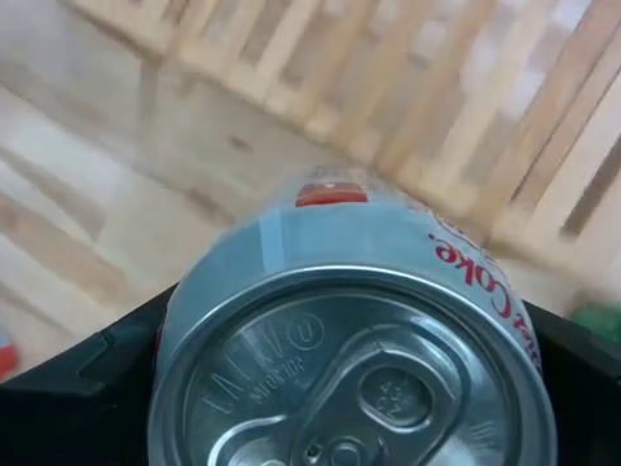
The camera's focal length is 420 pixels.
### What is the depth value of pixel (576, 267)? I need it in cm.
20.7 cm

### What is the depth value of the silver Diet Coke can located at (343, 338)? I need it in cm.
6.3 cm

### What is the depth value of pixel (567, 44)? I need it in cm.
20.6 cm

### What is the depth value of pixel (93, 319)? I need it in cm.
43.3 cm

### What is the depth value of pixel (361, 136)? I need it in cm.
22.2 cm

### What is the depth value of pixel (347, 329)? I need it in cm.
6.3 cm

